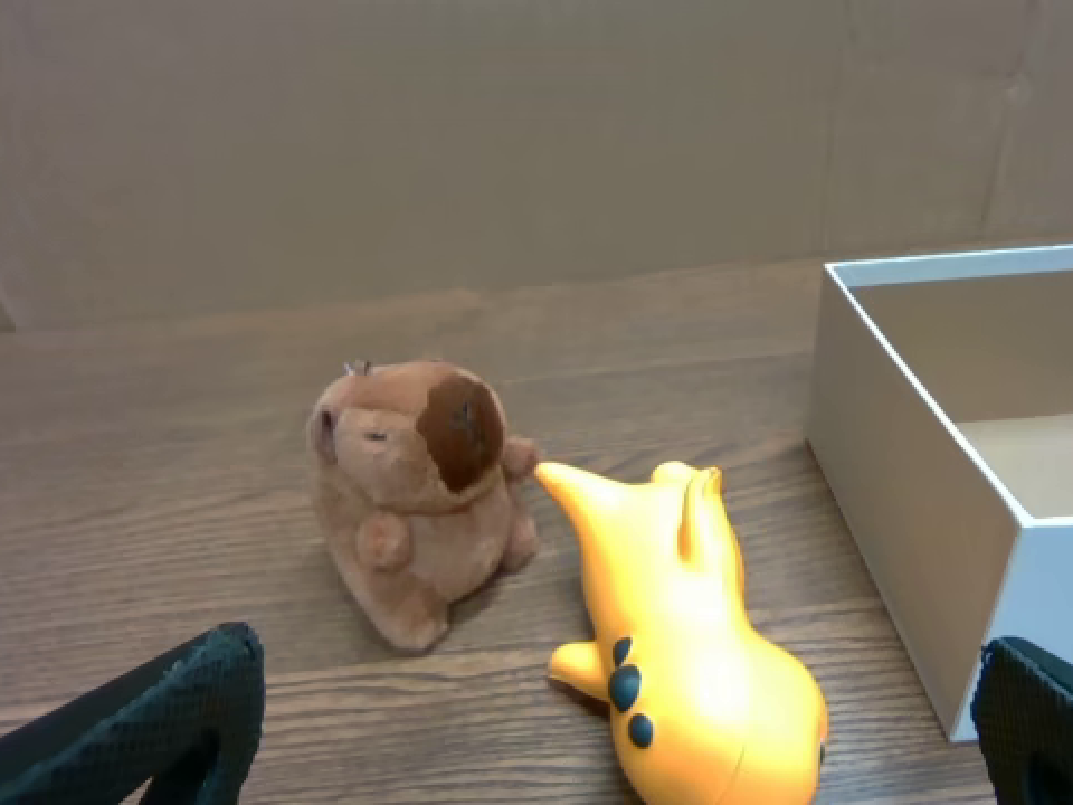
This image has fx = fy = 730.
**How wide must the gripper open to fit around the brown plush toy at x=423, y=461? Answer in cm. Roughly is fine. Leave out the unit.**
8

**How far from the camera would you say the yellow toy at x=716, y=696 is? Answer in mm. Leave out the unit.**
201

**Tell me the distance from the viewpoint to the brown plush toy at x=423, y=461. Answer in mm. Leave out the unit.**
258

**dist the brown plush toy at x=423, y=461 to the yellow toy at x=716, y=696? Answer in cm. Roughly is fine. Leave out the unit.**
13

